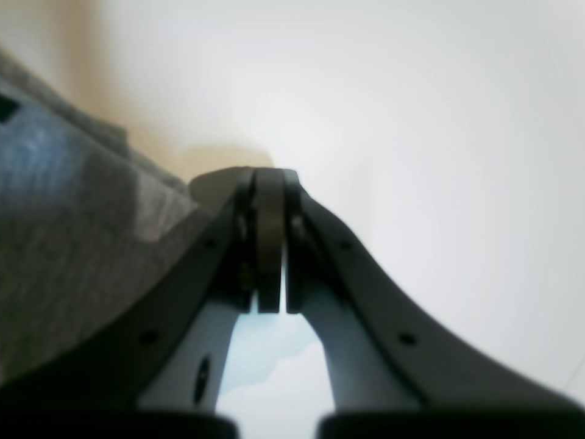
Give the depth of the point at column 405, row 317 relative to the camera. Use cm. Round it. Don't use digits.
Answer:
Six centimetres.
What's the range from the camera to the point at column 558, row 235? Use cm. Round it. Don't use digits.
Answer:
Seventeen centimetres.
What's the distance from my viewpoint to the point at column 559, row 157? Use cm. Round it. Don't use digits.
Answer:
Sixteen centimetres.
What's the camera depth reading for the point at column 366, row 355? Use cm. Round it. Don't use digits.
Answer:
Six centimetres.
What depth would a depth sensor at the camera report for the point at column 65, row 86? Use cm. Round it. Don't use digits.
Answer:
Nine centimetres.
